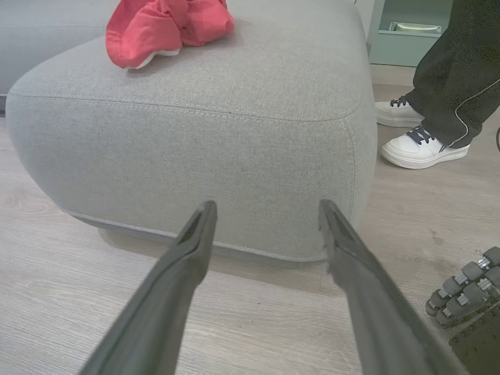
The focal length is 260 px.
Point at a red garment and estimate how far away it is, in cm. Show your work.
Location: (160, 26)
Endpoints: (106, 31), (233, 31)
Apparent size = 233 − 106 = 127 px
True size ≈ 16.1 cm
Distance = focal length × true size ÷ apparent size = 260 × 16.1 ÷ 127 = 33.0 cm
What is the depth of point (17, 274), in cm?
50.0
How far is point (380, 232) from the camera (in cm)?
58.9
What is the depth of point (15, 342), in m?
0.41
